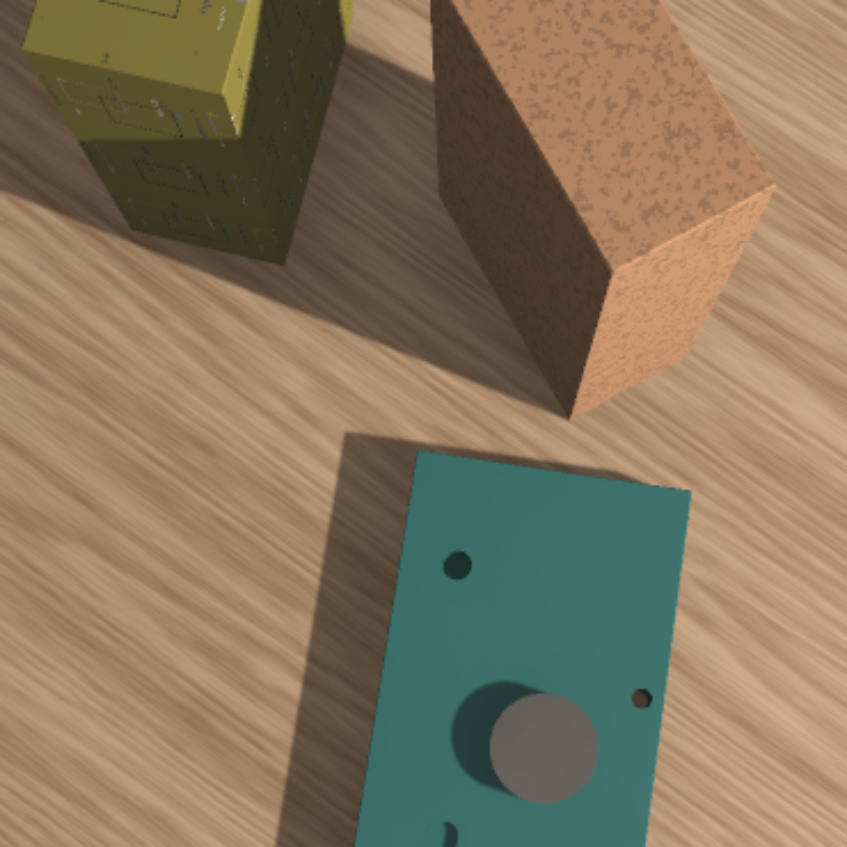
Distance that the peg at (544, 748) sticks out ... 0.9 cm
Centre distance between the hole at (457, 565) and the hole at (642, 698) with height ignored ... 9.6 cm
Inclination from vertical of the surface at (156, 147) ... 0°
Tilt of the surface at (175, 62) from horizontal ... 0°
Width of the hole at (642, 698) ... 0.9 cm
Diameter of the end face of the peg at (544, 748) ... 4.5 cm
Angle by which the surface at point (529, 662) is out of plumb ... 90°
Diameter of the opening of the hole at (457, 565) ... 1.3 cm
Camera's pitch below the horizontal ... 76°
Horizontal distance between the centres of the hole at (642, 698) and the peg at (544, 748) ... 4.6 cm
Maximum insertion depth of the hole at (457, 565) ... 1.1 cm
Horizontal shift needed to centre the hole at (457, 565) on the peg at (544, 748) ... 8.5 cm
